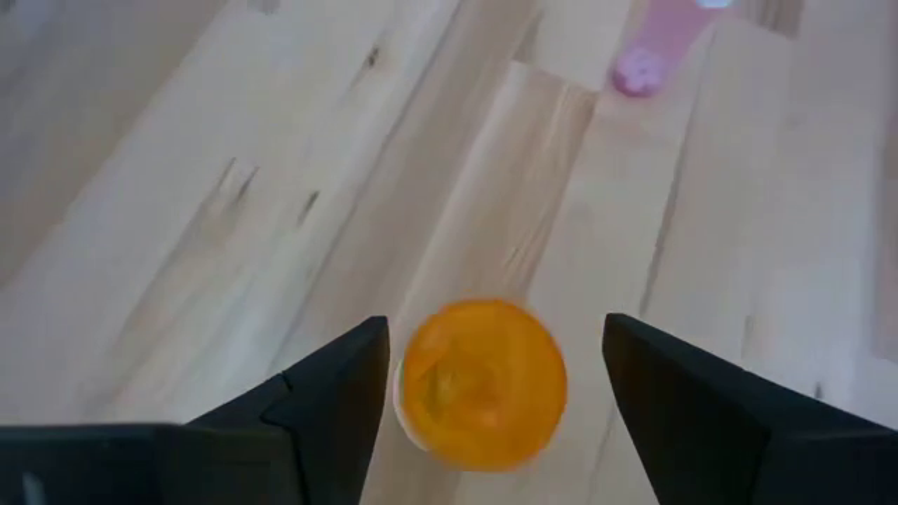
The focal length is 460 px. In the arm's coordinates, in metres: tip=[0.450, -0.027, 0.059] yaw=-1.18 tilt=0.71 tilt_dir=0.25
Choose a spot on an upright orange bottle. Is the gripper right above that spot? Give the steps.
Upright orange bottle: pixel (481, 382)
Going straight down, the gripper lands at: (494, 337)
Error right in the image ~ -0.003 m
Error up in the image ~ -0.011 m
Image right, in the arm's axes = (cos(yaw), sin(yaw)) = (cos(-1.18), sin(-1.18)) = (0.381, -0.925)
Image up, in the arm's axes = (-sin(yaw), cos(yaw)) = (0.925, 0.381)
Move = error right * image right + error up * image up = -0.003 * (0.381, -0.925) + (-0.011) * (0.925, 0.381) = (-0.011, -0.001) m
Goal = tip + move = (0.450, -0.027) + (-0.011, -0.001) = (0.439, -0.028) m
Length of the move = sqrt((-0.011)**2 + (-0.001)**2) = 0.011 m
Lined up (within 0.02 m)? 0.011 < 0.02, so yes
